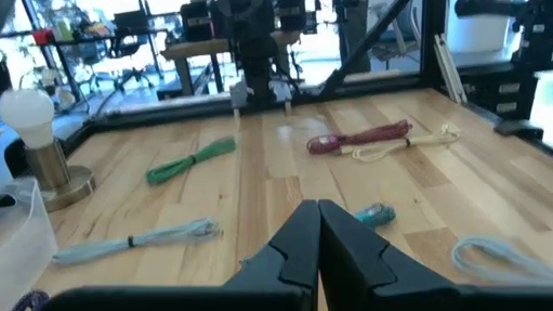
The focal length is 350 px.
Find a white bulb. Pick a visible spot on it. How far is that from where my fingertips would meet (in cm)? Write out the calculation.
Where the fingertips would meet: at (319, 218), depth ≈ 11.0 cm
White bulb: at (26, 105), depth ≈ 43.3 cm
Ahead = object depth − fingertip depth = 43.3 − 11.0 = 32.3 cm
Right of the fingertips ≈ -33.6 cm
Down from the fingertips ≈ -8.4 cm
Total distance = √(ahead² + right² + down²) = √(32.3² + (-33.6)² + (-8.4)²) = 47.4 cm
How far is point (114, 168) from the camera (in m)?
0.565
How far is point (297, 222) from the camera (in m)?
0.088
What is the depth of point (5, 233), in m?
0.419
